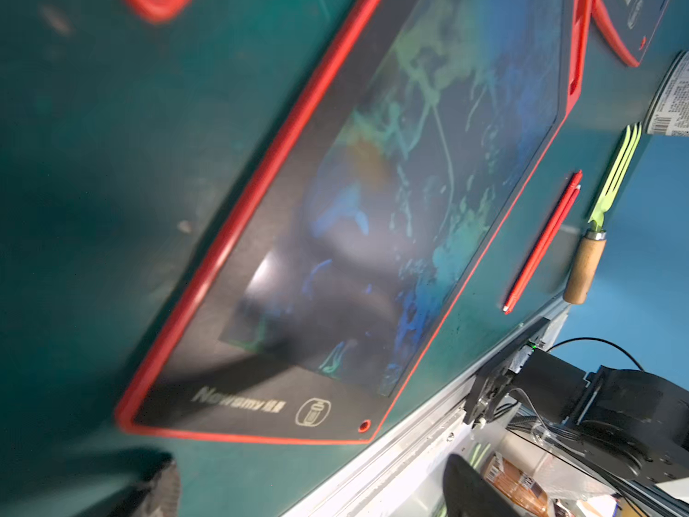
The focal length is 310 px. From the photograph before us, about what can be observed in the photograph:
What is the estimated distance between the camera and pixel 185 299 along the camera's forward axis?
0.068m

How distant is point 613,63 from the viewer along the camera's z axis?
8.79 inches

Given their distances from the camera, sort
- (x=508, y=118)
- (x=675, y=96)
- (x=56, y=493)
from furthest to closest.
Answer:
(x=675, y=96) > (x=508, y=118) > (x=56, y=493)

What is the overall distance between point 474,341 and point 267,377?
0.205 m

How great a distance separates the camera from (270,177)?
73 mm

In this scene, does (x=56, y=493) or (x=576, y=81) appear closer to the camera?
(x=56, y=493)

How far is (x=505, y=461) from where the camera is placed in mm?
664

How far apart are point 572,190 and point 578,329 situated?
1.431 ft

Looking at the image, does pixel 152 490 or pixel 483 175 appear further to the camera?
pixel 483 175

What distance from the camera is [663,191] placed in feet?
1.631

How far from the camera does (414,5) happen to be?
0.087 m

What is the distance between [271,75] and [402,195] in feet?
0.200

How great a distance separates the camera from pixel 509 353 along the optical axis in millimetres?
345

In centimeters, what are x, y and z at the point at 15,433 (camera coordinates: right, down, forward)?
(-6.4, 3.2, 5.1)

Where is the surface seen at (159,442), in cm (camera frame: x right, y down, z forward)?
(-5.0, 4.7, 7.5)

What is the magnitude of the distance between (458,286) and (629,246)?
509 millimetres

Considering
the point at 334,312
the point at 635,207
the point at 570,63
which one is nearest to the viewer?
the point at 334,312

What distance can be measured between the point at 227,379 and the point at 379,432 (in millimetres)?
134

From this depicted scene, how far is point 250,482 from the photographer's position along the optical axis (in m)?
0.111

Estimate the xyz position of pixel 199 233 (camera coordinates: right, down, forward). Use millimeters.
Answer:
(-32, -5, 65)

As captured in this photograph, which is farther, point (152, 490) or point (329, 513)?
point (329, 513)

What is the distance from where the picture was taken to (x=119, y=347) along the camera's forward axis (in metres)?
0.060

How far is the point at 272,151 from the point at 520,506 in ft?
2.681
